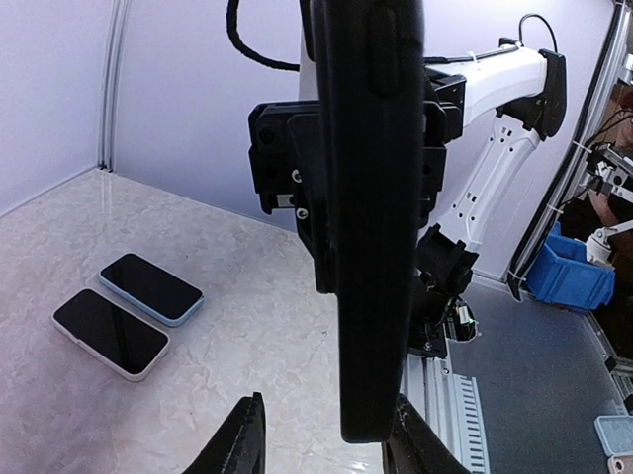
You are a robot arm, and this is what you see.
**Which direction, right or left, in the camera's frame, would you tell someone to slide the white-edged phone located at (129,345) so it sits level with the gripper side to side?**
right

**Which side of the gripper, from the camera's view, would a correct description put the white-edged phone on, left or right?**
left

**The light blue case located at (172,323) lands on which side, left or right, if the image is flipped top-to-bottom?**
left

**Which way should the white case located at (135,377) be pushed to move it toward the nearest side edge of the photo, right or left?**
left

